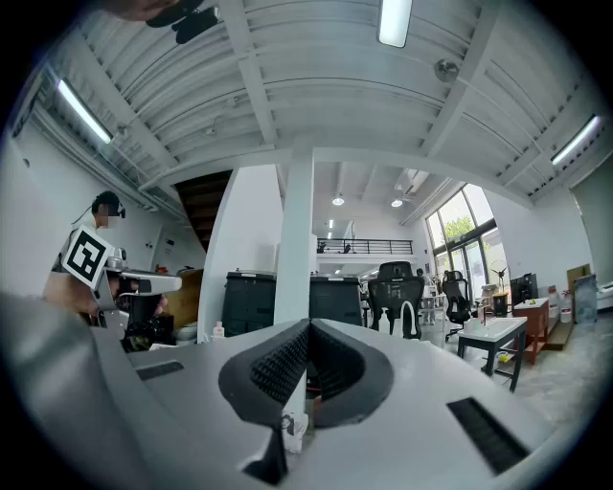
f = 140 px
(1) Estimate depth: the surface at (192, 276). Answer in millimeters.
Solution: 1219
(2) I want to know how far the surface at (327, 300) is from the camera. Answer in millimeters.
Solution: 1228
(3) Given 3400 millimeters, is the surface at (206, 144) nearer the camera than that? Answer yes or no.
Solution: yes
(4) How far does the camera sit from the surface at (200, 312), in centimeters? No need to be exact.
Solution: 117
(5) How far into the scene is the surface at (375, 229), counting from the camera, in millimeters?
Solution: 6875
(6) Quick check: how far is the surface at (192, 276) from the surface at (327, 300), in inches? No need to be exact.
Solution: 53
